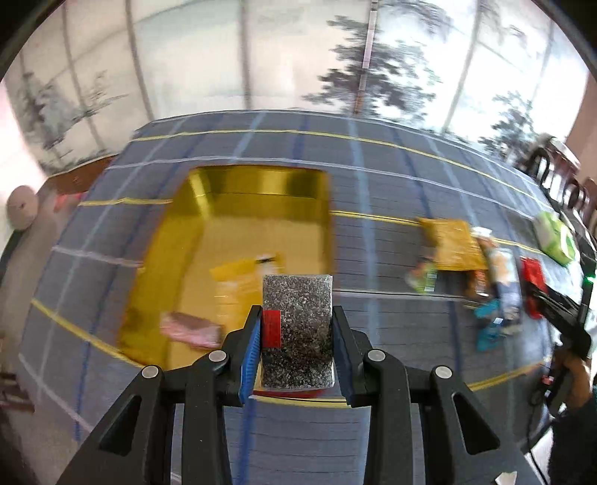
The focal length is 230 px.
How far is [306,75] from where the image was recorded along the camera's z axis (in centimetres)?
72.6

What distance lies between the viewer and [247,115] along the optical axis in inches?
18.11

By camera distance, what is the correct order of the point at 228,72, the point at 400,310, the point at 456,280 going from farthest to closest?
1. the point at 228,72
2. the point at 456,280
3. the point at 400,310

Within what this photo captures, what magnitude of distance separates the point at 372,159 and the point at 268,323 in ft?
1.176

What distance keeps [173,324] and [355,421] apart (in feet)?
0.581

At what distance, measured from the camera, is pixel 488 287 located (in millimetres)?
211

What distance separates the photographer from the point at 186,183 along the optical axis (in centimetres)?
24.5

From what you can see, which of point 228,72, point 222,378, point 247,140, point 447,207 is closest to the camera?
point 222,378

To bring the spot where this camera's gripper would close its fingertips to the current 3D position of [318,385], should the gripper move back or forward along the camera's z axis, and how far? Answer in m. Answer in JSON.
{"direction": "back", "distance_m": 0.035}

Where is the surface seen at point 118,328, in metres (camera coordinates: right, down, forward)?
(-0.197, 0.082, 0.187)

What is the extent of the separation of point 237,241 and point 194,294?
3.06 inches

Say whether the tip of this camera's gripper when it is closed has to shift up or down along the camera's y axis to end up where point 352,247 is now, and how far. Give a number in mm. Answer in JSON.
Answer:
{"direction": "up", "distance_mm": 42}

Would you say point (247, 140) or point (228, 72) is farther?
point (228, 72)

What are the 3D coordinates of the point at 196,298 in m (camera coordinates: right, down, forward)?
(-0.103, 0.046, 0.216)

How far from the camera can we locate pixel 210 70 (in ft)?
2.261

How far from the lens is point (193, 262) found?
0.783 feet

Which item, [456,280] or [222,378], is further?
[456,280]

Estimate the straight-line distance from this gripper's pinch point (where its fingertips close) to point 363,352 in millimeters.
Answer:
58

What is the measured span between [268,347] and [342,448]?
14.0cm

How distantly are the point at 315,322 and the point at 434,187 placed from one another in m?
0.356

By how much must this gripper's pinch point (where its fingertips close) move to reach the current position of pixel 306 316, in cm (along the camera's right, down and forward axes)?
(0.4, -0.5, -2.4)

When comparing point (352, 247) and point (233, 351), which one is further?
point (352, 247)

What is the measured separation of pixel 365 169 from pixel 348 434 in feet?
1.178

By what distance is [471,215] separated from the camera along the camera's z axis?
1.001 ft

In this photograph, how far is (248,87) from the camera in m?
0.789

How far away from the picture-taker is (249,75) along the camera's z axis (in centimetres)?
74.1

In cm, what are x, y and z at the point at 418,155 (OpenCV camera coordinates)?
(24.7, -20.0, 39.2)
